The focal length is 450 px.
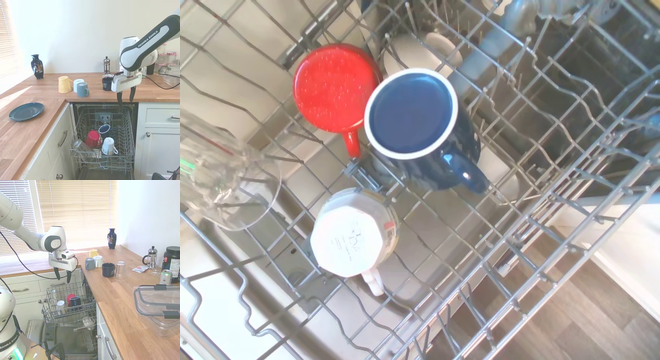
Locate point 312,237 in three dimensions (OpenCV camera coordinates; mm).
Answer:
(-95, 45, 375)

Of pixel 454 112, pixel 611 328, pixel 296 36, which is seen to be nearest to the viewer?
pixel 454 112

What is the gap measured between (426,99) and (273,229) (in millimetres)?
318

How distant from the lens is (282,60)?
1.669 feet

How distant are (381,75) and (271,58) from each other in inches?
5.60

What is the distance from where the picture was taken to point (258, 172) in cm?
45.6

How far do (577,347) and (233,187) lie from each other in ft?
3.293

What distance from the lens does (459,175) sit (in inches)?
15.04

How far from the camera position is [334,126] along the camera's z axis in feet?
1.383

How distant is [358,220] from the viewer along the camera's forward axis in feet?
1.230

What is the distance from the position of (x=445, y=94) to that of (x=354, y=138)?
11.4 centimetres

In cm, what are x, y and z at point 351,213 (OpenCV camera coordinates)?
(-6.3, 2.5, 37.3)

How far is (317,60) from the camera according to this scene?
411 mm

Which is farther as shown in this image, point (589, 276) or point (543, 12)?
point (589, 276)

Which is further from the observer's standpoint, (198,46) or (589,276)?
(589,276)

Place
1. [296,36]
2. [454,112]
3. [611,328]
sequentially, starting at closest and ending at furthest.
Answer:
[454,112] → [296,36] → [611,328]

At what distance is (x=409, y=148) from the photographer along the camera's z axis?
14.81 inches

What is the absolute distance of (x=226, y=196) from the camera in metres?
0.433

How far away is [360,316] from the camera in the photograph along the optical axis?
2.003 ft

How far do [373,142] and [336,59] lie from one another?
9.1 centimetres

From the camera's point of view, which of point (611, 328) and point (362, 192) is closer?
point (362, 192)

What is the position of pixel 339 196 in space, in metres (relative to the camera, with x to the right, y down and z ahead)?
(-0.081, 0.013, 0.421)
